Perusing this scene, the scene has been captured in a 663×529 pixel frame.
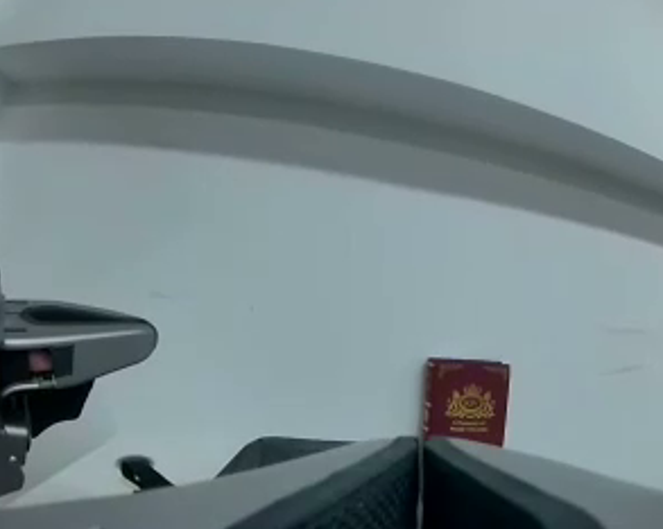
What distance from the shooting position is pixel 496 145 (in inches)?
28.03

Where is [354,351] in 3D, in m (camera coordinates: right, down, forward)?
(0.040, 0.169, 0.653)

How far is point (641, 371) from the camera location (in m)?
0.659

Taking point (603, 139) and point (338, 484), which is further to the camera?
point (603, 139)

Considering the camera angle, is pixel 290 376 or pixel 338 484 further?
pixel 290 376

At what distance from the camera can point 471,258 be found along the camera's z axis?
2.233 ft

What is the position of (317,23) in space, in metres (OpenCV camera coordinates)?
(-0.043, -0.440, 0.563)

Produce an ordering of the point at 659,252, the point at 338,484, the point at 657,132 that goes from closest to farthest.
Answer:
the point at 338,484 < the point at 657,132 < the point at 659,252

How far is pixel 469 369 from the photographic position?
59.9 centimetres

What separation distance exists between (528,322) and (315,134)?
24.40 inches

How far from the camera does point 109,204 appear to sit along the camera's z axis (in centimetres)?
67.2

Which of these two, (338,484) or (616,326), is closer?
(338,484)

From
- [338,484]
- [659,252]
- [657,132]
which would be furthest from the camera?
[659,252]

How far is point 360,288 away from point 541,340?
1.415 feet

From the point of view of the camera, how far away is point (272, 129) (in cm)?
69.8

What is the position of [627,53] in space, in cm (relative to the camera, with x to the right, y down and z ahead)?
(75.0, -58.4, 59.9)

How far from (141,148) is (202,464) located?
63.9cm

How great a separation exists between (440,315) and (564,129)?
0.490 meters

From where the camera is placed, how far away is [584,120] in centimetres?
55.8

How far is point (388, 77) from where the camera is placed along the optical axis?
1.935 ft

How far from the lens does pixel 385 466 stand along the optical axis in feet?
0.284

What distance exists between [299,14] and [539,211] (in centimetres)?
66.6

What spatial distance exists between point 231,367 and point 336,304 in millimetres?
231
